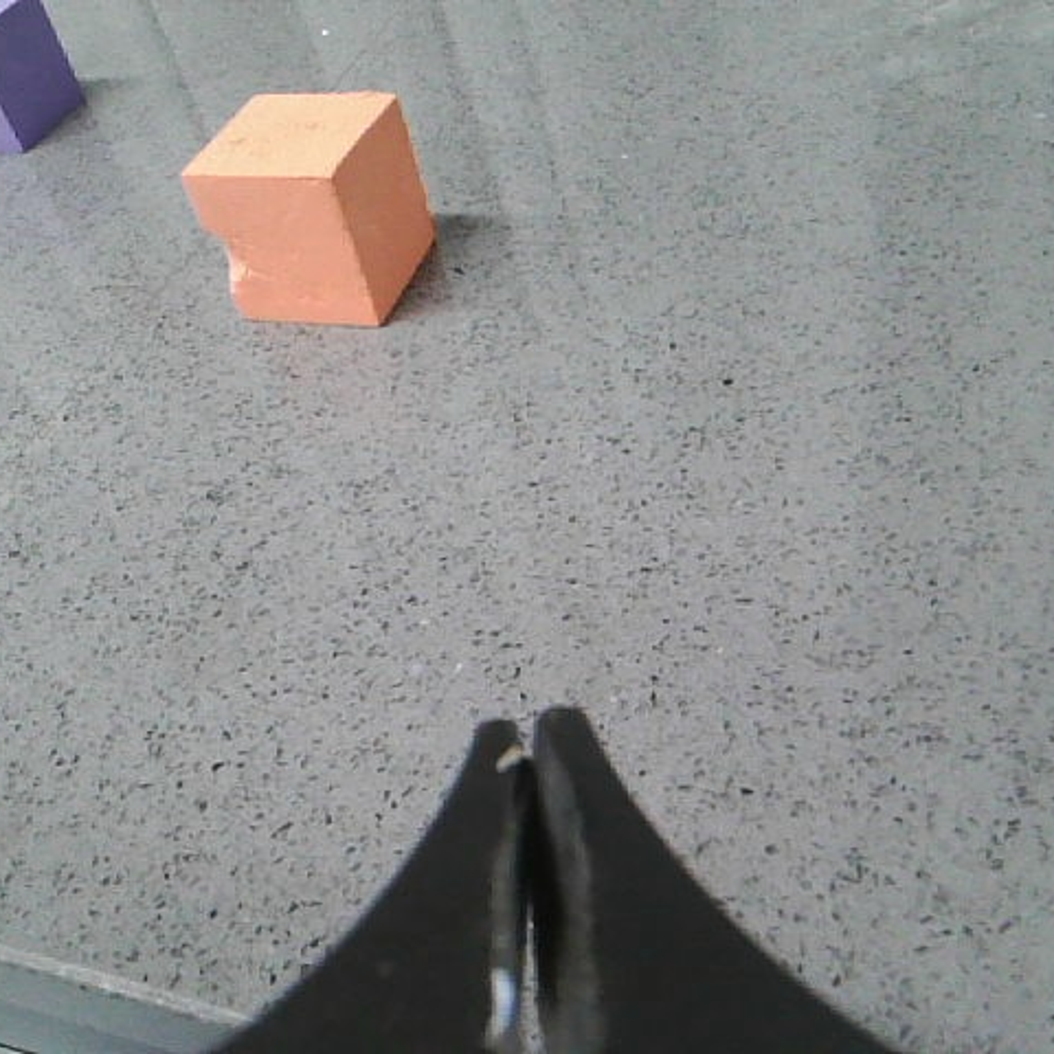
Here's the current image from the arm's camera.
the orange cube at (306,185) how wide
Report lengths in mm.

87 mm

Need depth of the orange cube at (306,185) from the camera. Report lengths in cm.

36.1 cm

